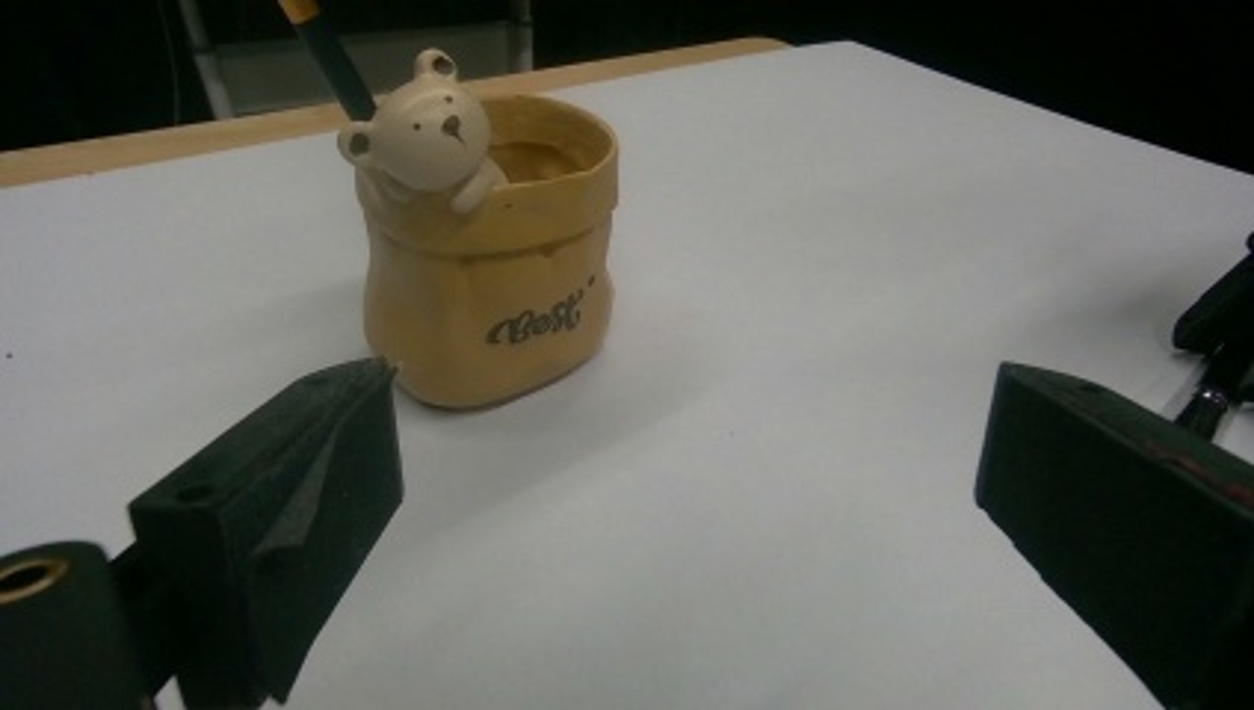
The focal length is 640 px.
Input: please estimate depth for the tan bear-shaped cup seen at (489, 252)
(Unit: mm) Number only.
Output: 175
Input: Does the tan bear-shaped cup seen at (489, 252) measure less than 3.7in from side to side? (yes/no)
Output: Yes.
